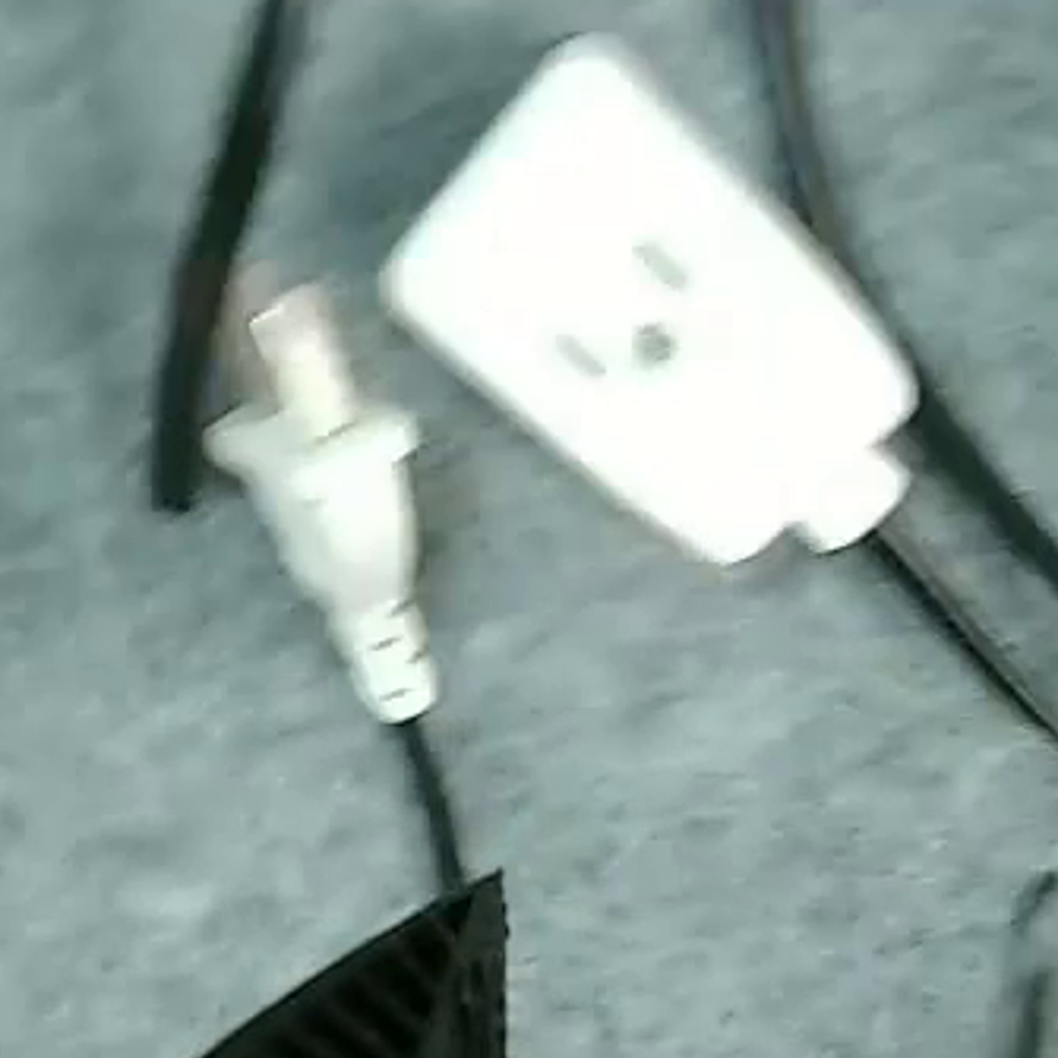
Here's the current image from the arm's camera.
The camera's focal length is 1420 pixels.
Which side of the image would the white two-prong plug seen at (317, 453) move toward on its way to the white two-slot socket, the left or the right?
right
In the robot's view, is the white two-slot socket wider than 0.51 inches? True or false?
true
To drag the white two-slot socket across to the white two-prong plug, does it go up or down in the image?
down
